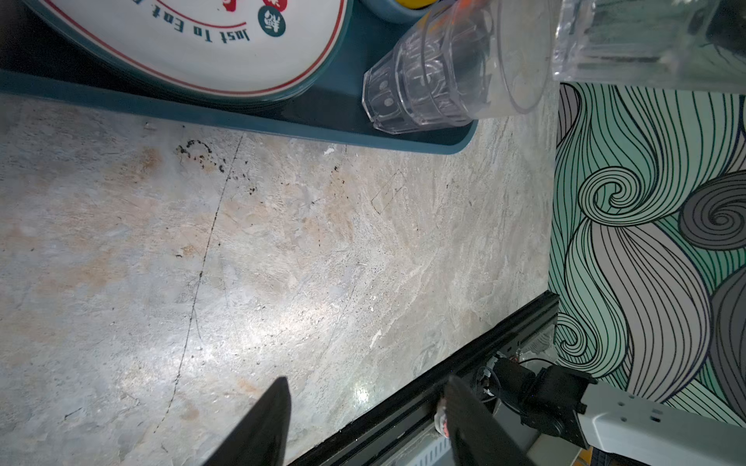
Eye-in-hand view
### For the gripper to line up with the white printed plate at pixel (223,51), what vertical move in the gripper's own frame is needed in meters? Answer in JSON. Positive means up.
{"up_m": 0.114}

### From where this photo was taken, how far away is the white printed plate at pixel (223,51) in meters? Answer in JSON.
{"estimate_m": 0.168}

### hmm, the white printed plate at pixel (223,51)... left of my hand or right? Answer in JSON.
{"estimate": "left"}

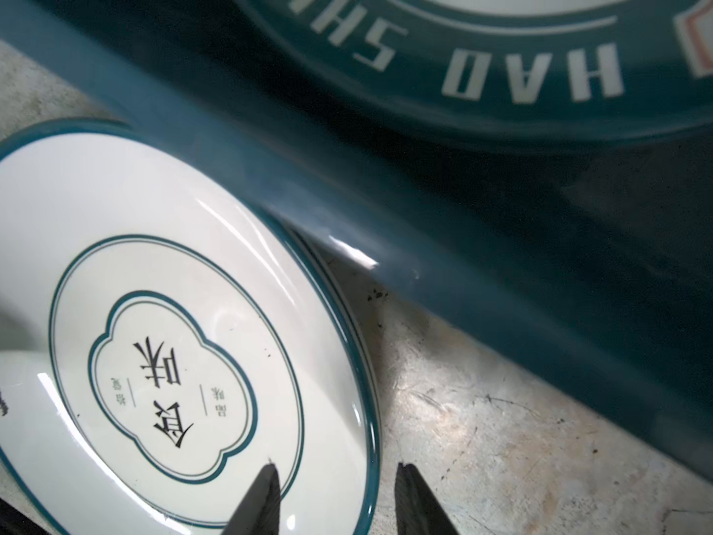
### For the gripper to line up with the white plate at pixel (156,326), what vertical move in the gripper's own frame is needed in meters? Answer in JSON. Count up as positive.
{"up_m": 0.013}

### From where this photo was taken, how far away is the white plate at pixel (156,326) in meters? Answer in JSON.
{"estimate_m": 0.139}

### hmm, the white plate at pixel (156,326)... left of my hand or right? Answer in JSON.
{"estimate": "left"}

